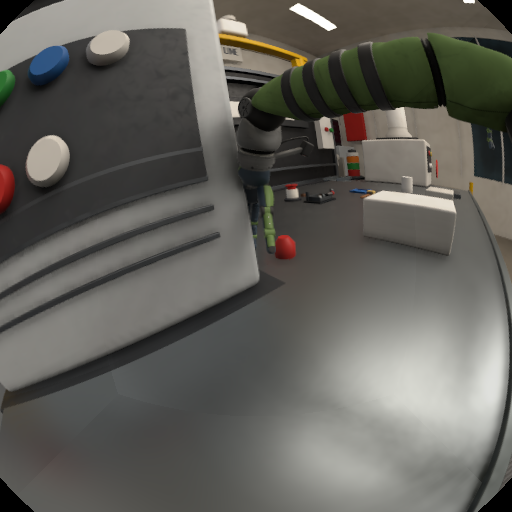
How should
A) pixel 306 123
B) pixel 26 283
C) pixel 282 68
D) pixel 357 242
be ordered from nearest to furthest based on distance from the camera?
pixel 26 283 → pixel 357 242 → pixel 306 123 → pixel 282 68

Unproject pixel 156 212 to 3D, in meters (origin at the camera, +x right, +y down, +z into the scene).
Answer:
(-0.154, -0.067, 0.285)

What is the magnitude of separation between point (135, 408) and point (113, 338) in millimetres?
138

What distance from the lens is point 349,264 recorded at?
46.8cm

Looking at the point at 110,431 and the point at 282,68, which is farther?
the point at 282,68

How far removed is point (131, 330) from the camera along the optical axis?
298 millimetres

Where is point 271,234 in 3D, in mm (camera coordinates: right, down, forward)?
(25, -35, 334)

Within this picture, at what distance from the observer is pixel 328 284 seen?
410mm

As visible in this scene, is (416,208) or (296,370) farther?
(416,208)

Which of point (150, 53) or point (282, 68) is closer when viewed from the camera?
point (150, 53)

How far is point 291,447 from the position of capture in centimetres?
14.3

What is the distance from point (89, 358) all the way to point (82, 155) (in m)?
0.34

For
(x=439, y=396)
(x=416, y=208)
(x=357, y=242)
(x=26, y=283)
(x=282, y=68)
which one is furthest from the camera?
(x=282, y=68)

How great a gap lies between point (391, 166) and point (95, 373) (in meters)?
2.67

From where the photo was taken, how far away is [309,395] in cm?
20.0

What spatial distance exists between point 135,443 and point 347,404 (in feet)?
0.86

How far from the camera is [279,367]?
249 millimetres

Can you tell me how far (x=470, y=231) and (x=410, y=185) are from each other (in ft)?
3.15

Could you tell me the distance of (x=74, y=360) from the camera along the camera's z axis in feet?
0.76

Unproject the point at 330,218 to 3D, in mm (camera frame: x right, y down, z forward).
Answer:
(330, -166, 852)

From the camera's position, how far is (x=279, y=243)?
1.788 ft

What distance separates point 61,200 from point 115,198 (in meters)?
0.09

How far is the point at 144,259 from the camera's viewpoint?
284 millimetres
